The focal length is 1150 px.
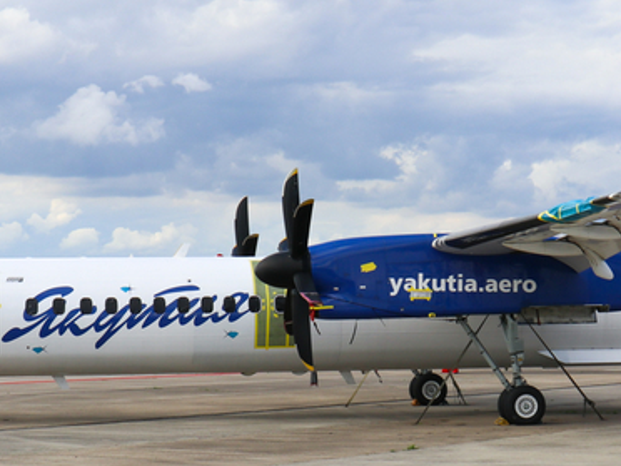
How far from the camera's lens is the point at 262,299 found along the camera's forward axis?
22814mm

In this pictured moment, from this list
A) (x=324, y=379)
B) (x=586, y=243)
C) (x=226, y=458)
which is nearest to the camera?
(x=226, y=458)

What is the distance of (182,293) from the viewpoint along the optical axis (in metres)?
22.8

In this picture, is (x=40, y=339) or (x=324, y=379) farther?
(x=324, y=379)

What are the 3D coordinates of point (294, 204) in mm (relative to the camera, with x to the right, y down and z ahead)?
(-260, -491, 20789)

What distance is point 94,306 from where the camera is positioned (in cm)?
2265

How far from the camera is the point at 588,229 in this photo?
1960 cm

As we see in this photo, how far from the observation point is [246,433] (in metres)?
20.6

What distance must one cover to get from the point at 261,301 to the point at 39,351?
14.0ft

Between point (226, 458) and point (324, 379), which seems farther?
point (324, 379)

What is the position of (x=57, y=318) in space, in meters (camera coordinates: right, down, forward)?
(-4.75, 1.65, 22.67)

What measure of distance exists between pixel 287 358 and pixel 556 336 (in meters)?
5.36

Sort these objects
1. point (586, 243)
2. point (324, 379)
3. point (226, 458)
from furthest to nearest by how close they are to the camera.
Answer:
point (324, 379) > point (586, 243) > point (226, 458)

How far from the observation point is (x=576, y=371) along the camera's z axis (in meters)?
34.2

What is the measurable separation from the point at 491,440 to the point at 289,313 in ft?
16.4

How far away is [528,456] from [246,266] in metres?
8.67

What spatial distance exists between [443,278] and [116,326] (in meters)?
6.37

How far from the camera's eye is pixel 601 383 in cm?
3320

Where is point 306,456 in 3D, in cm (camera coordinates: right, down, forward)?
(-7, 328, 1682)

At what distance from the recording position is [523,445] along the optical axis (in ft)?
58.0

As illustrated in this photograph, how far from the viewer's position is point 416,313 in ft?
68.3

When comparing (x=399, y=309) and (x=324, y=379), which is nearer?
(x=399, y=309)

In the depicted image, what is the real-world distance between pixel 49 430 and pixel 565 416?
9931 millimetres
